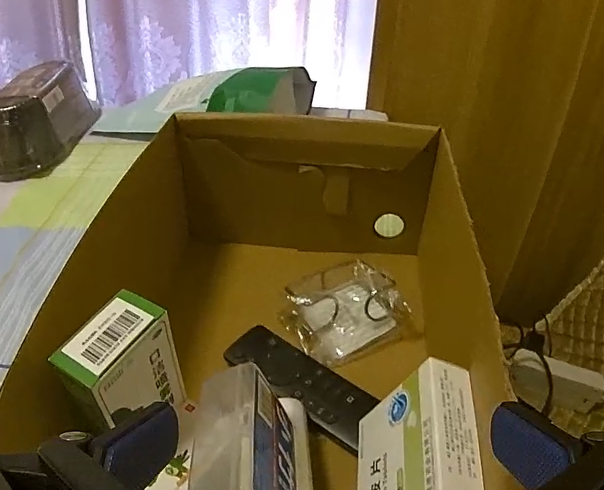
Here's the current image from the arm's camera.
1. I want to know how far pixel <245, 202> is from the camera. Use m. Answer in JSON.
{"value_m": 0.420}
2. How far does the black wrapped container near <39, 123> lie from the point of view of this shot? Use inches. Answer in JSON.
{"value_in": 21.1}
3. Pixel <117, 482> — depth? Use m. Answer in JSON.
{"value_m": 0.072}
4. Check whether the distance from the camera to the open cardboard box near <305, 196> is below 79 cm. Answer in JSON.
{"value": true}
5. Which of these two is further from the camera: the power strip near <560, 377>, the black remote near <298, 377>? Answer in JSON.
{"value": "power strip"}
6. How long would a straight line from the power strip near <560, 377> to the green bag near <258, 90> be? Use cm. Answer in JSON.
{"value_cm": 56.4}
